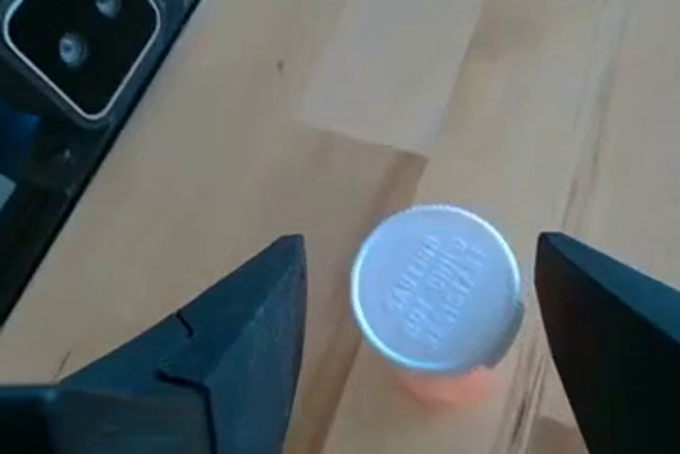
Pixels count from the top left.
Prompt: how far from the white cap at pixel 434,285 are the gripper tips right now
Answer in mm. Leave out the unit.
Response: 16

